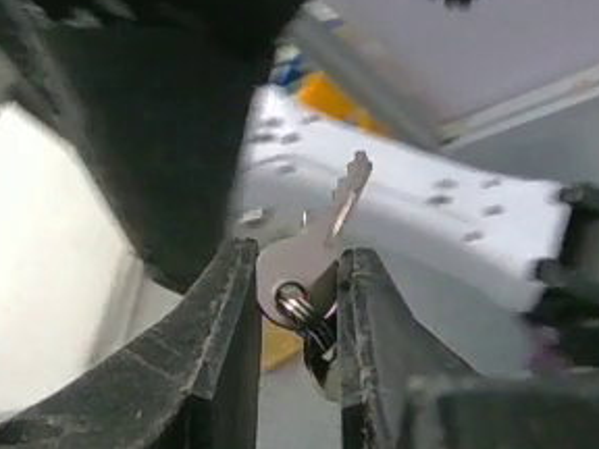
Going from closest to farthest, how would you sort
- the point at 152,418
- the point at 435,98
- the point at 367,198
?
the point at 152,418 < the point at 367,198 < the point at 435,98

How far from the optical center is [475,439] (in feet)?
0.11

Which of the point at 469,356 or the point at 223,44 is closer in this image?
the point at 223,44

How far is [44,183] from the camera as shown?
9.715 ft

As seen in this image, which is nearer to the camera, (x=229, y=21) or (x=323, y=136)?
(x=229, y=21)

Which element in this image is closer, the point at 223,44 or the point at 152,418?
the point at 152,418

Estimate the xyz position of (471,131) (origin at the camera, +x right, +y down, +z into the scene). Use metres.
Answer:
(0.166, -0.090, 0.860)

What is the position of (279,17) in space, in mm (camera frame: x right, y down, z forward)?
(-5, -50, 213)

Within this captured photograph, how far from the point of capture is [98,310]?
298.6cm

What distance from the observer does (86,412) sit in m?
0.08

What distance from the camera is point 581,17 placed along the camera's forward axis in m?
0.74

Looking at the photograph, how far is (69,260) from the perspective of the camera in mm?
2952

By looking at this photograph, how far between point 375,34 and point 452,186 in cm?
34.8

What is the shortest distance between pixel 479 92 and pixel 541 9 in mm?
122

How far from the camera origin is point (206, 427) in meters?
0.08

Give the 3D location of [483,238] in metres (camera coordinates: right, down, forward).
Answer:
(0.100, 0.007, 0.489)

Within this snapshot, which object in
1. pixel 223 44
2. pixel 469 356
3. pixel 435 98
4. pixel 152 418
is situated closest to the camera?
pixel 152 418

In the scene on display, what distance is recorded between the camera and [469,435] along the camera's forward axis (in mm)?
34

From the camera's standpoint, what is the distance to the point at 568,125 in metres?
0.77

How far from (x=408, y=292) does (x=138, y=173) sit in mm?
639

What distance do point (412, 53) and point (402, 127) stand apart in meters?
0.07

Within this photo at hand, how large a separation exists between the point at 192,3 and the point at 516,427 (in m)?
0.19

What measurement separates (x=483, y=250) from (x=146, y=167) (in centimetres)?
33.7
